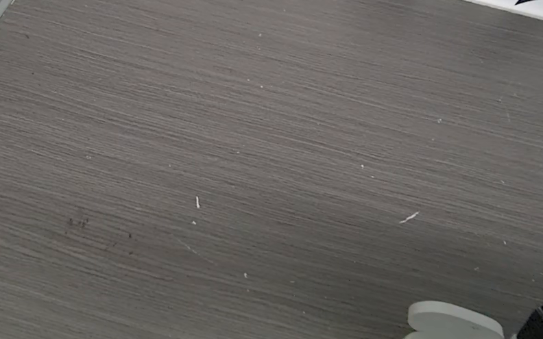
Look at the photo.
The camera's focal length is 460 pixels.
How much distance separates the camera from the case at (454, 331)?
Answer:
The case at (454, 331) is at a depth of 35.1 cm.
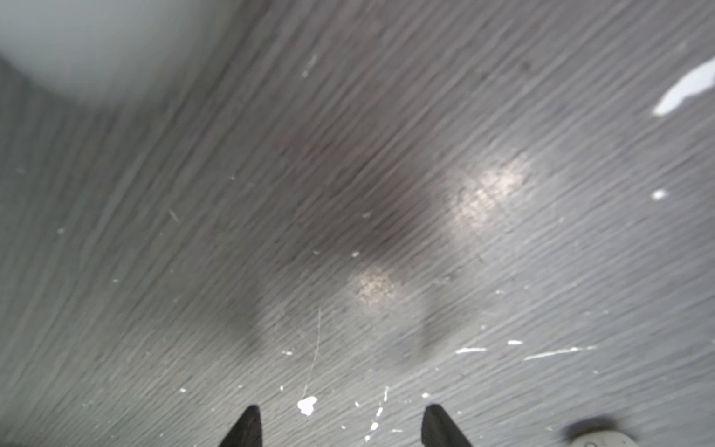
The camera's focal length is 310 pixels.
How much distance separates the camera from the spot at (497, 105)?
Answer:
The spot at (497, 105) is at a depth of 7.1 cm.
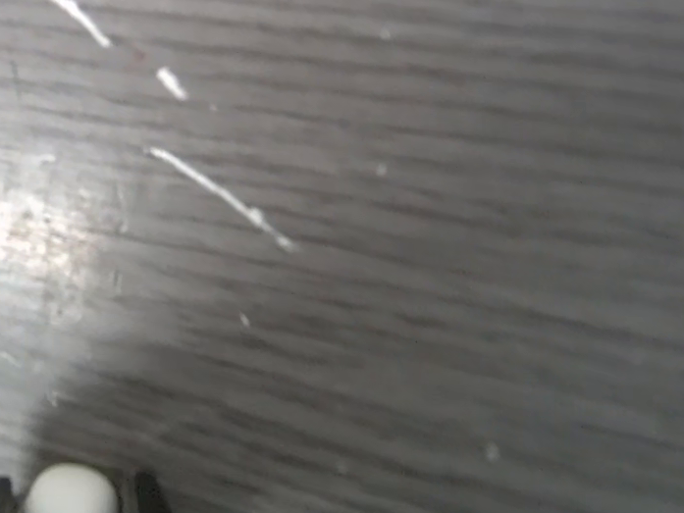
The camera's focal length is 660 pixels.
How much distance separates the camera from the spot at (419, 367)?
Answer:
The spot at (419, 367) is at a depth of 9.3 cm.
